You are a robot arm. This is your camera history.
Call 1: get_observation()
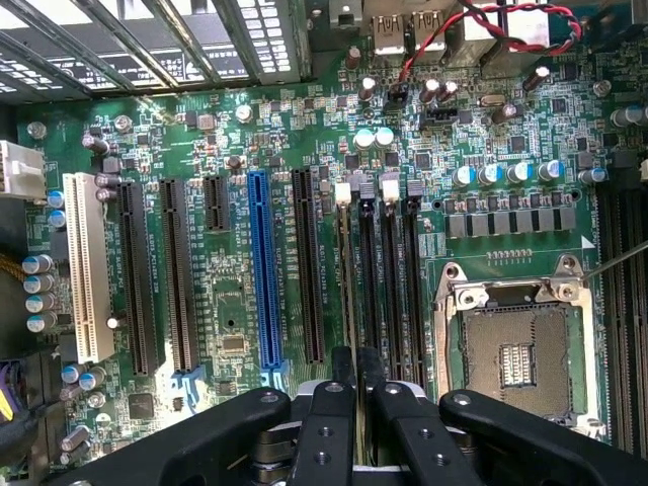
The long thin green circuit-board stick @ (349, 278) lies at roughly 0.184 m from the camera.
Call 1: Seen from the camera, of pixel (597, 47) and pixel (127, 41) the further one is pixel (597, 47).
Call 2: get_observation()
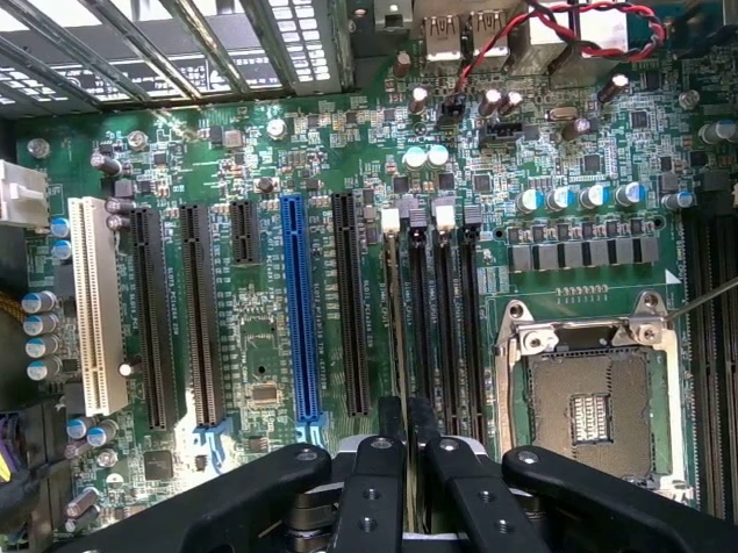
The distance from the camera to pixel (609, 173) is 0.191 m.
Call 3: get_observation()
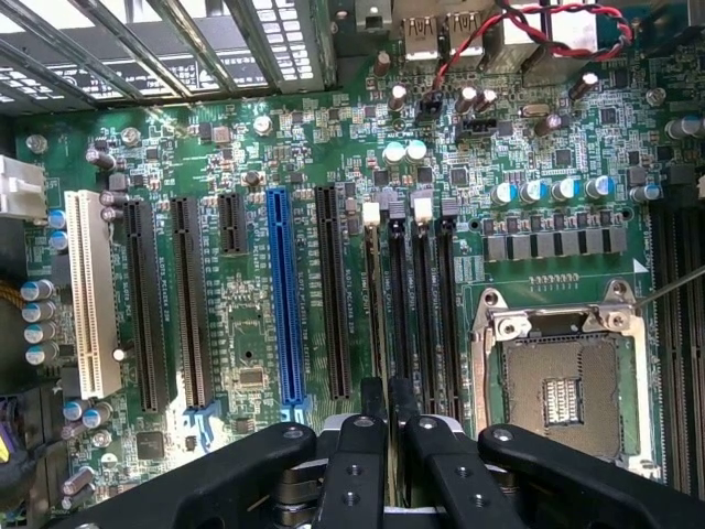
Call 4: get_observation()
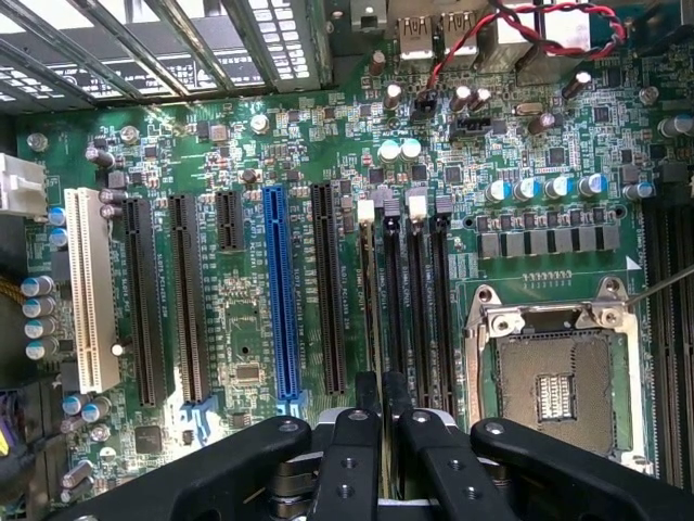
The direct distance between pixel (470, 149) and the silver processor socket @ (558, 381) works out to 0.110 m.
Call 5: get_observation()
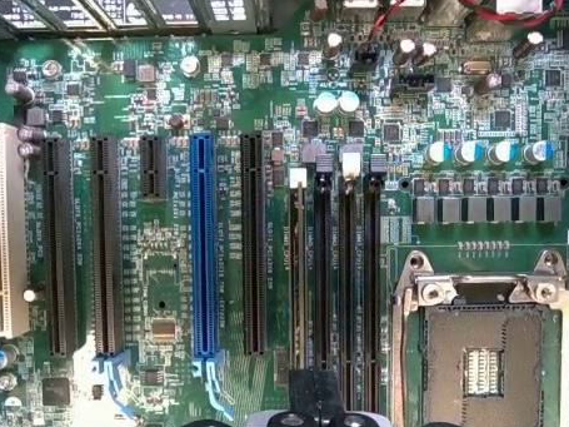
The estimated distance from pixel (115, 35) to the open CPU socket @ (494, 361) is 0.212 m.
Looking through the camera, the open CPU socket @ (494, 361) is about 0.206 m away.
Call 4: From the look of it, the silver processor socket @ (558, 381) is 0.188 m from the camera.
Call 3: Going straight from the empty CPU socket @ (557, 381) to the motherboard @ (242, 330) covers 0.141 m.
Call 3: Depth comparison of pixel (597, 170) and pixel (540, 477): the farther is pixel (597, 170).
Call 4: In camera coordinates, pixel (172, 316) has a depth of 0.192 m.
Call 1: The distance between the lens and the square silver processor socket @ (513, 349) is 0.191 m.
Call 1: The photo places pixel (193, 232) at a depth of 0.193 m.
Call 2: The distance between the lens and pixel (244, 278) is 0.193 m.
